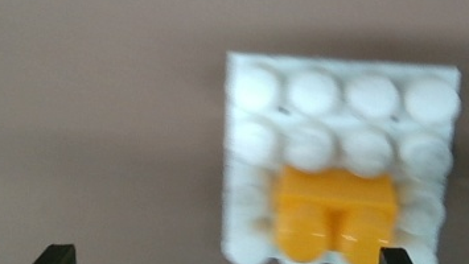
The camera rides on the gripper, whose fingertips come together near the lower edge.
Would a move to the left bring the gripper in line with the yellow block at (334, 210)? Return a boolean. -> False
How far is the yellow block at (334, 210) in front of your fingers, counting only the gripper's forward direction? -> I'd say 10.0 cm.
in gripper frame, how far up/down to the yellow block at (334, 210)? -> You'd move 2.2 cm down.
